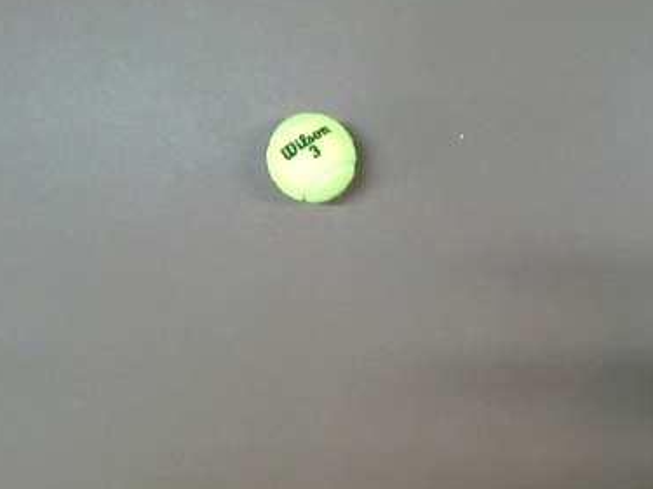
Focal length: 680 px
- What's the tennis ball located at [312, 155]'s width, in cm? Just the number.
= 6.7
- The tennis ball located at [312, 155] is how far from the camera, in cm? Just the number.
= 50.3
